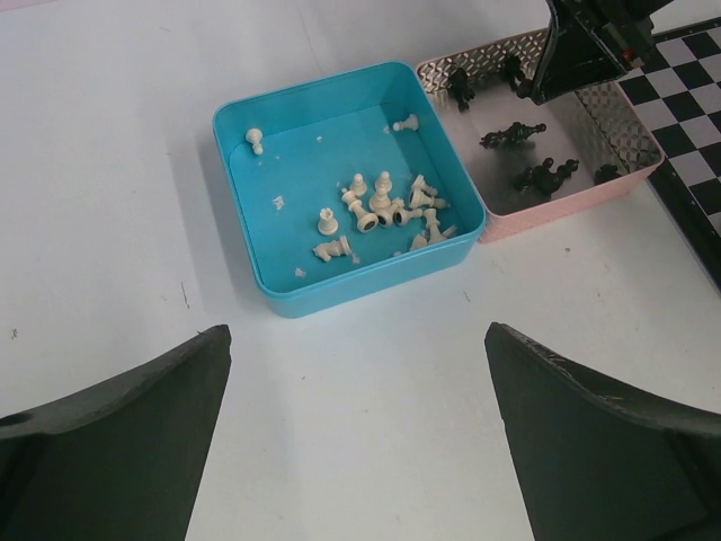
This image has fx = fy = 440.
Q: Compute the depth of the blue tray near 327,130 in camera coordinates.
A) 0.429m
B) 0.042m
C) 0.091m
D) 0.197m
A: A)
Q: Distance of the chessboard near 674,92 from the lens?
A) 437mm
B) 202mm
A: A)
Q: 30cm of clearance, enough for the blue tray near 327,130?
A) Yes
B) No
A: A)
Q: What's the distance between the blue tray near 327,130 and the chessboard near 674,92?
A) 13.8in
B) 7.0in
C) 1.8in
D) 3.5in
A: A)
